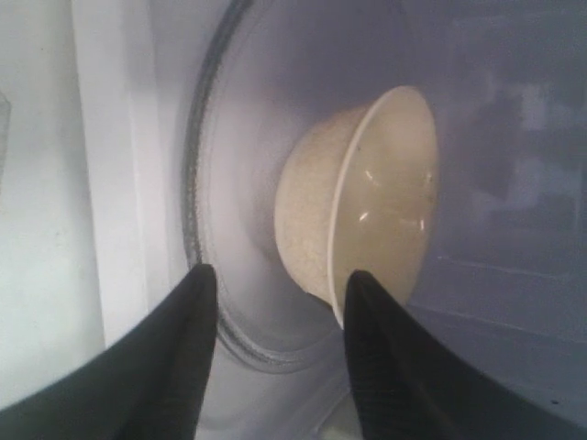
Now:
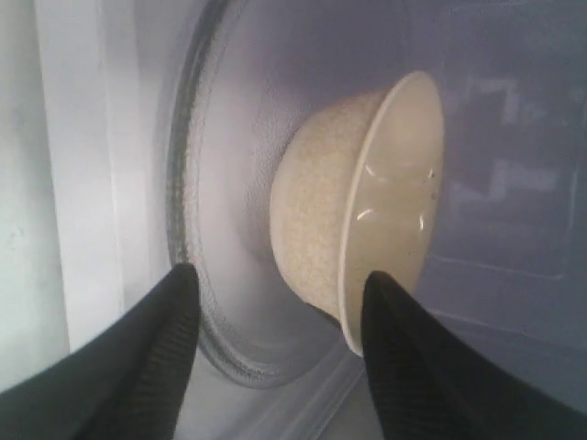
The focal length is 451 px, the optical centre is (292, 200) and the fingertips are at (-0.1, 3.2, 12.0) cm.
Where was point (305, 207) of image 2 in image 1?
[300, 206]
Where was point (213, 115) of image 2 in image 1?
[222, 129]
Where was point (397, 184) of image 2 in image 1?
[394, 188]
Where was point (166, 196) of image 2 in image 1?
[181, 199]
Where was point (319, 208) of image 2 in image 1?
[312, 207]
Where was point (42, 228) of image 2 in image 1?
[81, 227]
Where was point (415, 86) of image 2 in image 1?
[399, 99]
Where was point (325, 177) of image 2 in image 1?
[316, 180]
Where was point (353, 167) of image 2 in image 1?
[339, 171]
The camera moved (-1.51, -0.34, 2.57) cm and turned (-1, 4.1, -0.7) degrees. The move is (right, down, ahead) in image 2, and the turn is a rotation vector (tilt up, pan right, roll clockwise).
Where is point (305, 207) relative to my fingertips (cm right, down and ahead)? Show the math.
Match in image 1: (300, 206)
Lens distortion: small
Without the rotation = (300, 206) rotated by (1, -4.1, 0.7) degrees = (268, 198)
Parallax in x = 268 - 305 = -37 px
Pixels from centre = 268 - 292 = -24 px
Depth = (focal length × move right - pixels from centre × move ahead) / parallax = (451 × (-1.51) - (-24) × 2.57) / (-37) = (-681.01 - (-61.68)) / (-37) = -619.33 / (-37) = 16.7 cm
Right of the camera = (x - centre x) × depth / focal length = (305 - 292) × 16.7 / 451 = 0.5 cm
Down from the camera = (y - centre y) × depth / focal length = (207 - 200) × 16.7 / 451 = 0.3 cm
From the fingertips = (right, down, depth) - fingertips = (0.5, 0.3, 16.7) - (-0.1, 3.2, 12.0) = (0.6, -2.9, 4.7) cm
Between the fingers? no
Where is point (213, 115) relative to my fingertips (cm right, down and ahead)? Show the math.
Match in image 1: (222, 129)
Lens distortion: small
Without the rotation = (222, 129) rotated by (1, -4.1, 0.7) degrees = (189, 119)
Parallax in x = 189 - 213 = -24 px
Pixels from centre = 189 - 292 = -103 px
Depth = (focal length × move right - pixels from centre × move ahead) / parallax = (451 × (-1.51) - (-103) × 2.57) / (-24) = (-681.01 - (-264.71)) / (-24) = -416.3 / (-24) = 17.3 cm
Right of the camera = (x - centre x) × depth / focal length = (213 - 292) × 17.3 / 451 = -3.0 cm
Down from the camera = (y - centre y) × depth / focal length = (115 - 200) × 17.3 / 451 = -3.3 cm
From the fingertips = (right, down, depth) - fingertips = (-3.0, -3.3, 17.3) - (-0.1, 3.2, 12.0) = (-2.9, -6.5, 5.3) cm
Between the fingers? no
